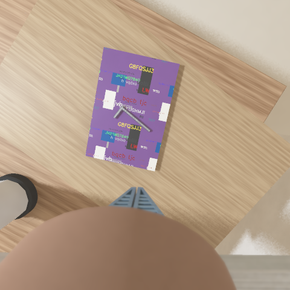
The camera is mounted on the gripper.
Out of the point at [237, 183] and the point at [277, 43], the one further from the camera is the point at [277, 43].
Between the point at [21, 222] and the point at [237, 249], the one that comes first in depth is the point at [21, 222].
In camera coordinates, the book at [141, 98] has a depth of 34 cm.
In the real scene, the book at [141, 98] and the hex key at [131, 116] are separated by 4 cm, point to point.
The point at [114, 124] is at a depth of 35 cm.
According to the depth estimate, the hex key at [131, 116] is 34 cm from the camera.
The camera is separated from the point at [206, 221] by 38 cm.
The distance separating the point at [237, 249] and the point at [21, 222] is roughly 66 cm.
